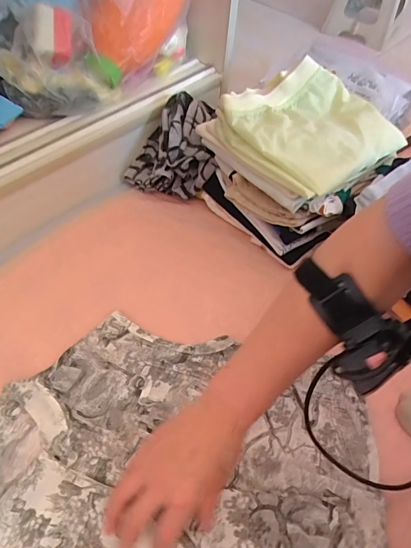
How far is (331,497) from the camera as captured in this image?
1.305ft

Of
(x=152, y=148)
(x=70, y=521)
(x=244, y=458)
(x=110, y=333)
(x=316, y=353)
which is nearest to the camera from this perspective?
(x=316, y=353)

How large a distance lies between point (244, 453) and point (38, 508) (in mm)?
209

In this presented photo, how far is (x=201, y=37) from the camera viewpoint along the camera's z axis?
0.689 m

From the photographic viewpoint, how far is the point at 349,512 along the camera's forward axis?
397mm

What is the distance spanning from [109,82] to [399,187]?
46.3 centimetres

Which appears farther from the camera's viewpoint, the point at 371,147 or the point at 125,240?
the point at 125,240

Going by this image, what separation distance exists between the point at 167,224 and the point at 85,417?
30.8cm

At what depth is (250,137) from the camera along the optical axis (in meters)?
0.516

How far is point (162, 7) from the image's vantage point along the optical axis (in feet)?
1.834

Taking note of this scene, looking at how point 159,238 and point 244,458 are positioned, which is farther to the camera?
point 159,238

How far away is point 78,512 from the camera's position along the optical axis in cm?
37.8

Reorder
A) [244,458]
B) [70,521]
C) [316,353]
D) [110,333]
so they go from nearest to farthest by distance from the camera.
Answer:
[316,353] → [70,521] → [244,458] → [110,333]

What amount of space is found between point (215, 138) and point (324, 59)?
0.268 metres

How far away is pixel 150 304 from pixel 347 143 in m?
0.337

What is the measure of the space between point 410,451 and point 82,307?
0.432 meters

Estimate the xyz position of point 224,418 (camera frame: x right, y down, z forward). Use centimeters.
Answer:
(1.6, 12.2, 33.5)

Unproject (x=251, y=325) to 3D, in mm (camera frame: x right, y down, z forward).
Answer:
(61, 69, 531)

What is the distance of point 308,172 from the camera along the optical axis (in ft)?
1.556

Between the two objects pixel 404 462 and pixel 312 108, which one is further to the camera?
pixel 312 108

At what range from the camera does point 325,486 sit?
40.8 cm

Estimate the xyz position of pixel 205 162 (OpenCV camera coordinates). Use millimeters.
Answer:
(0, -167, 599)

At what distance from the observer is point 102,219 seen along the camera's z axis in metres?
0.594
